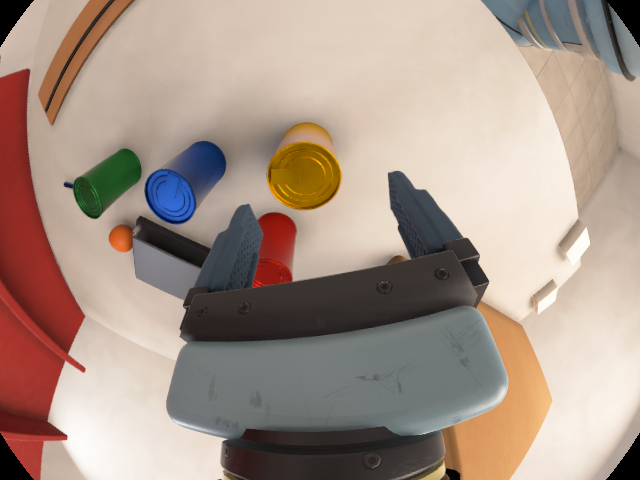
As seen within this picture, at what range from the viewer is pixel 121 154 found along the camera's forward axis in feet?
0.686

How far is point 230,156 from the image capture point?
0.826 ft

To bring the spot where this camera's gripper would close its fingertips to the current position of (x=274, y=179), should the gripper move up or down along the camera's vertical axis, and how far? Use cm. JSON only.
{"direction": "up", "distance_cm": 2.5}

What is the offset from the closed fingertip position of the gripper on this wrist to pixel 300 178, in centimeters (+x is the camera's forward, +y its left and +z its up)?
(2.9, 1.7, 2.6)

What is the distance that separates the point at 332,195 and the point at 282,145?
0.060 m

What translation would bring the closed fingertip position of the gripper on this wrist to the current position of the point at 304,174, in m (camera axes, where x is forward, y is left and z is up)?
(0.027, 0.013, 0.029)

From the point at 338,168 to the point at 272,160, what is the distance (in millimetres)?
53

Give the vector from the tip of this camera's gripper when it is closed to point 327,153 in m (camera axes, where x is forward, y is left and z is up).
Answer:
(0.016, -0.005, 0.043)

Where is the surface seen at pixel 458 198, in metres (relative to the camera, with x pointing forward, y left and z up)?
(0.296, -0.212, 0.064)

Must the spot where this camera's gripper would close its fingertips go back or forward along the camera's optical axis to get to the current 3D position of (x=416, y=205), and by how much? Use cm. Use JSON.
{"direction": "back", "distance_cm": 4.9}

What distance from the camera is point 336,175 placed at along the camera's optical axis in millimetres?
180

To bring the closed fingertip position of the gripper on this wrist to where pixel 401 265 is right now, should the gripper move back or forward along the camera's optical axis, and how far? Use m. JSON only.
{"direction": "back", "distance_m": 0.087}

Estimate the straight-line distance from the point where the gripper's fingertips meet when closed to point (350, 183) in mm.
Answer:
145

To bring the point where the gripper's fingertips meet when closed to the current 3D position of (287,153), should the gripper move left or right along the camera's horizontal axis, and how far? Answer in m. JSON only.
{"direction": "left", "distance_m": 0.026}

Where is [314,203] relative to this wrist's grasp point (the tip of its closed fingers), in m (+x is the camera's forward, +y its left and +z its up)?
(0.045, 0.005, 0.008)

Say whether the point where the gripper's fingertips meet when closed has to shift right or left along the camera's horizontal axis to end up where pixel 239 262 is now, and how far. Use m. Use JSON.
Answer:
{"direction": "left", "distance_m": 0.045}

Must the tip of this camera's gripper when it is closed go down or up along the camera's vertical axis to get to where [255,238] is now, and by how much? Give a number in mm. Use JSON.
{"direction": "down", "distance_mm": 23}

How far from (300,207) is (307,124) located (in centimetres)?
10.0

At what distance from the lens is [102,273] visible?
0.393m

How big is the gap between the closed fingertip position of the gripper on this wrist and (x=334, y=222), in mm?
171
